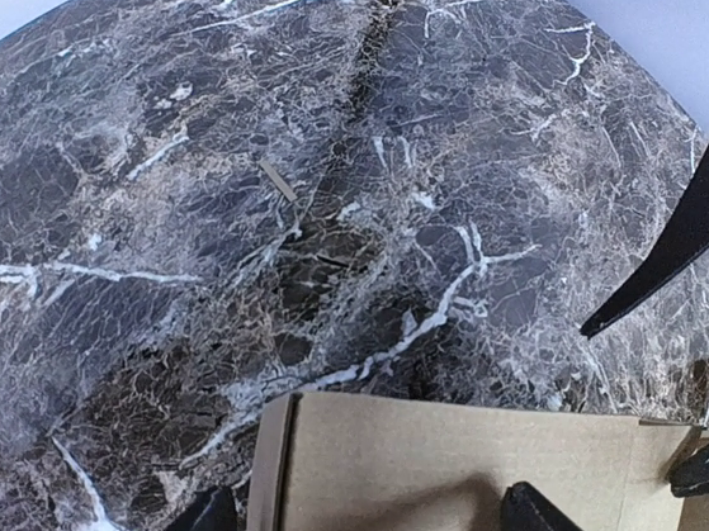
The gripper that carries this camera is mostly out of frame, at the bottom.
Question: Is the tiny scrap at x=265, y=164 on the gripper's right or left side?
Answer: Left.

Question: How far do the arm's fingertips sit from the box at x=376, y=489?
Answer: The gap is 10 mm.

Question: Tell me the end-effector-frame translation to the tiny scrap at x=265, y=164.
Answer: Move 57 mm to the left, 51 mm up and 174 mm forward.

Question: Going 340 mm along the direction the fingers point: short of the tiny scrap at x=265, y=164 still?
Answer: no

